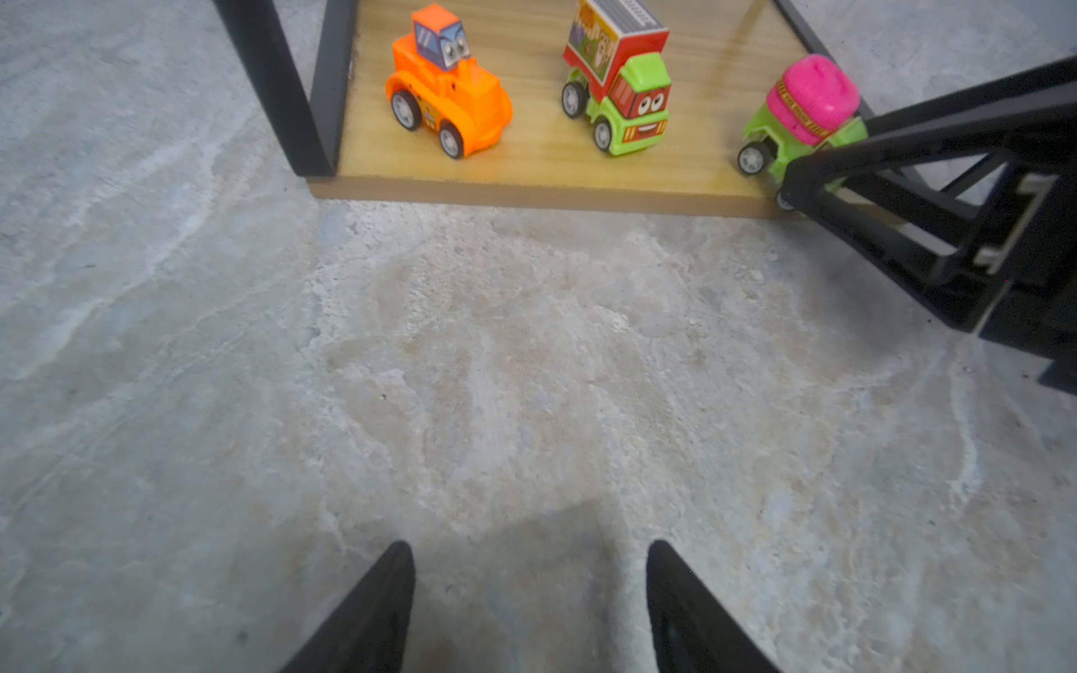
### Is the orange car located at column 443, row 92 more than 6 cm in width?
no

### depth of the truck located at column 618, row 82
Use cm. No need to be exact. Digits only.
15

### Where along the depth axis is the pink-and-green car located at column 802, row 122, counting from the camera? Use cm. No need to be exact. Digits only.
15

### Find the depth of the orange car located at column 443, row 92. Use cm. No need to be exact. Digits only.
14

